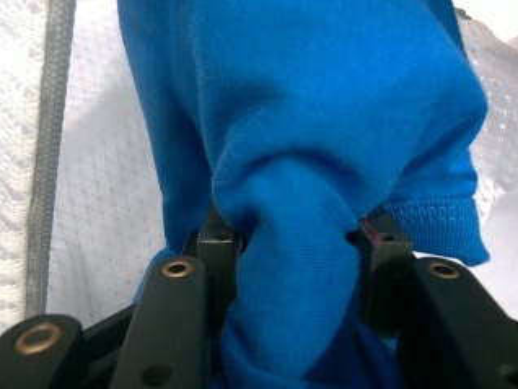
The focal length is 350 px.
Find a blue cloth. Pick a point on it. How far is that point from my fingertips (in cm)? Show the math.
Where the fingertips would meet: pixel (284, 217), depth ≈ 11.4 cm
Blue cloth: pixel (315, 106), depth ≈ 7.3 cm
Forward = object depth - fingertip depth = 7.3 - 11.4 = -4.1 cm
Right of the fingertips ≈ 0.3 cm
Down from the fingertips ≈ -2.5 cm
Total distance = sqrt(forward^2 + right^2 + down^2) = sqrt((-4.1)^2 + 0.3^2 + (-2.5)^2) = 4.8 cm
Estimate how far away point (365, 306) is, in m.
0.079
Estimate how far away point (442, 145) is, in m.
0.092
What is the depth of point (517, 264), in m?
0.191
